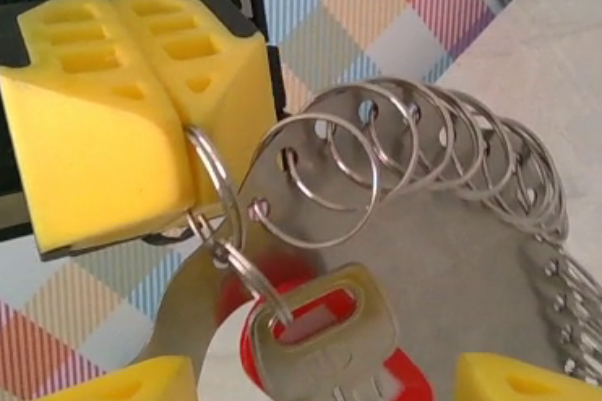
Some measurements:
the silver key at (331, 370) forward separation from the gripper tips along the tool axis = 1.1 cm
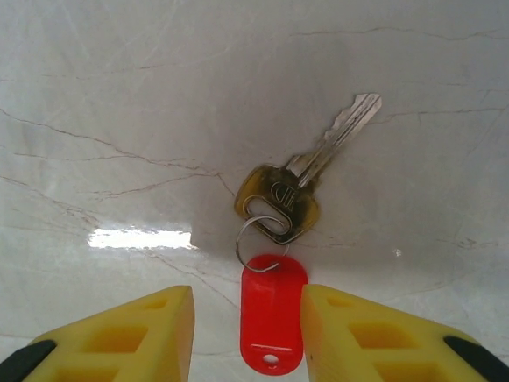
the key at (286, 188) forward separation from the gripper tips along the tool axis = 2.4 cm
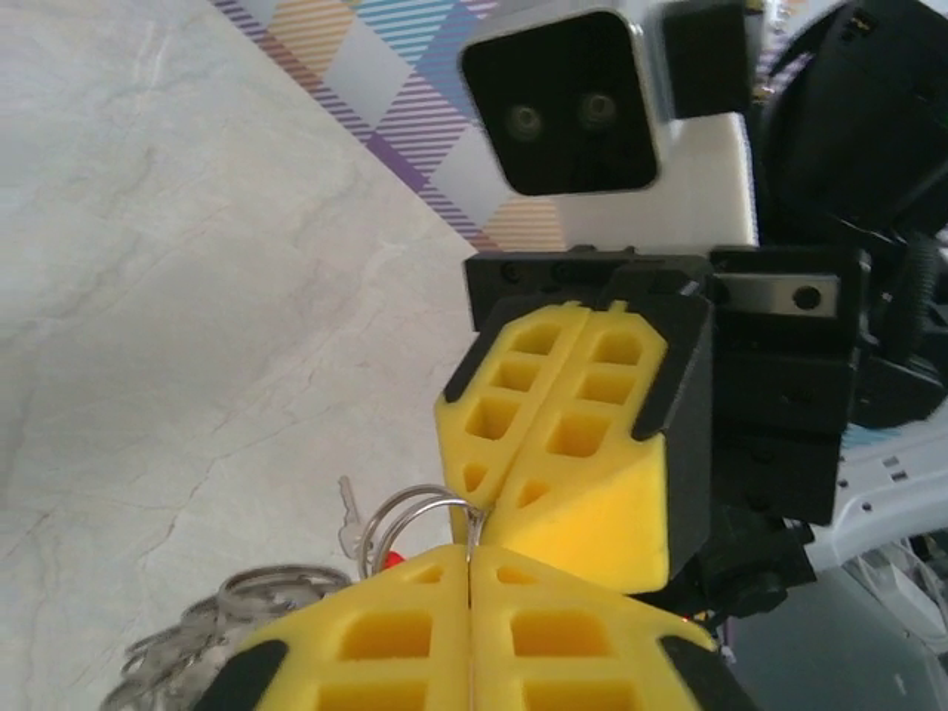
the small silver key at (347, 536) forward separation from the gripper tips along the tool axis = 20.0 cm
